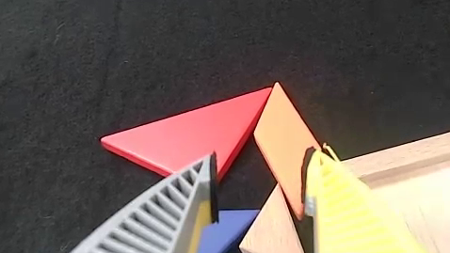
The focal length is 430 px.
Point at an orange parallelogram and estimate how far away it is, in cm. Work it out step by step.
Pixel: (281, 138)
Edge pixels: (267, 162), (313, 137)
Apparent size = √((313 - 267)² + (162 - 137)²) = 52 px
Physical size ≈ 2.5 cm
Distance from the camera = focal length · physical size / apparent size = 430 · 2.5 / 52 = 20.7 cm
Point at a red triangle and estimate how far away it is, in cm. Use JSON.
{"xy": [193, 134], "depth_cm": 21.1}
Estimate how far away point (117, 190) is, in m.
0.206
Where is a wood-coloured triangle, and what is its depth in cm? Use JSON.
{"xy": [277, 242], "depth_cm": 17.8}
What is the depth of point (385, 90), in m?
0.223
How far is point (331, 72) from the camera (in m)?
0.235
